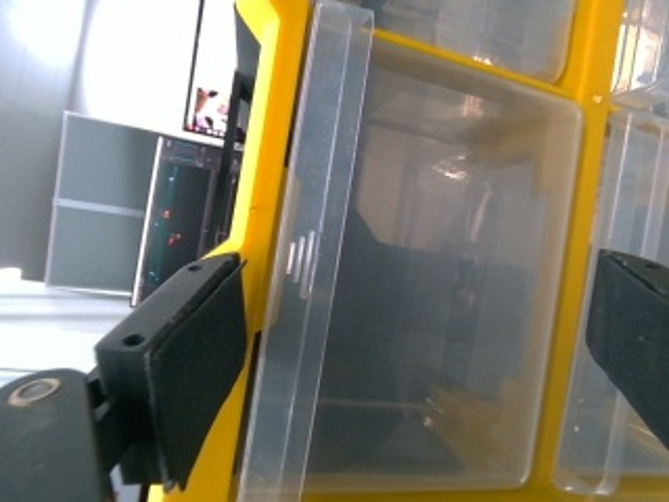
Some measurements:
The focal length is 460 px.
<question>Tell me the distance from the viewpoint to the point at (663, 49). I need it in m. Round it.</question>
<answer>0.13</answer>
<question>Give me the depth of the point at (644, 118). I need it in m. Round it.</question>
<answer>0.13</answer>
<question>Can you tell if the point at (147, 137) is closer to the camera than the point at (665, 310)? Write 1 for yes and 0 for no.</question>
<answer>0</answer>
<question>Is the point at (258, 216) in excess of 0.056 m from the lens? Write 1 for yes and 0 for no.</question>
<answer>1</answer>
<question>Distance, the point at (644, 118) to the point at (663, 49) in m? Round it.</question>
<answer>0.02</answer>
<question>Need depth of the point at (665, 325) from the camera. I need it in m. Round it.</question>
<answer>0.07</answer>
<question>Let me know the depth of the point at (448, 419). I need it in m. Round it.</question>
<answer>0.11</answer>
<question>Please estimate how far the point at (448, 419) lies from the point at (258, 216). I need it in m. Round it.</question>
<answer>0.07</answer>
